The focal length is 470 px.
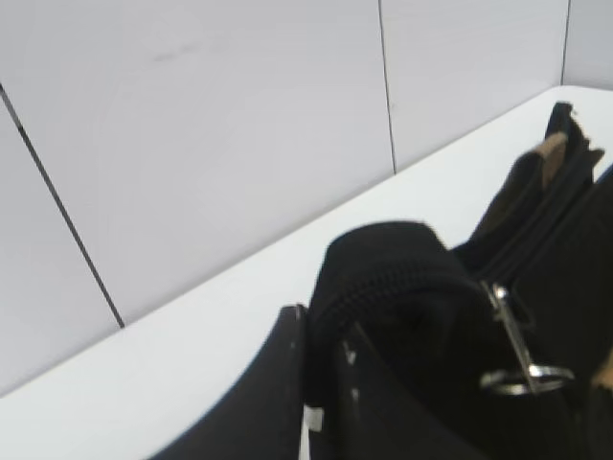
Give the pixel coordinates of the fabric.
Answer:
[383, 278]

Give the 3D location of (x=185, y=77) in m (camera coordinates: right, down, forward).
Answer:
(-0.127, -0.142, 0.483)

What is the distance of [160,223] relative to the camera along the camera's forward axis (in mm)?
518

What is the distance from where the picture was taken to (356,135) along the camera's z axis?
0.637m

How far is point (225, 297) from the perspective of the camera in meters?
0.482

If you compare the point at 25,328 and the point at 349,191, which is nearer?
the point at 25,328

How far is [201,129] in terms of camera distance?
51.0cm

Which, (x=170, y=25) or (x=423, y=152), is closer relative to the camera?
(x=170, y=25)

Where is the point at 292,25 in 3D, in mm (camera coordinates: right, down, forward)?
(-19, -215, 531)

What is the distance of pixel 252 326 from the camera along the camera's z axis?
1.442 ft

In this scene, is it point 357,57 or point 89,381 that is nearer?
point 89,381

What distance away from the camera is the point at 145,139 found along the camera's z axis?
0.479 metres

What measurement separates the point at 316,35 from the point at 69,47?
0.871ft

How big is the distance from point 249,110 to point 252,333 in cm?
25.0

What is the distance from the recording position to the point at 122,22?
0.433 m

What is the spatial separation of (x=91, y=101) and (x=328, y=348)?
0.424 meters

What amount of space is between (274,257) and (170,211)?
12.5 centimetres

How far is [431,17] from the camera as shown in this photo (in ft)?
2.109
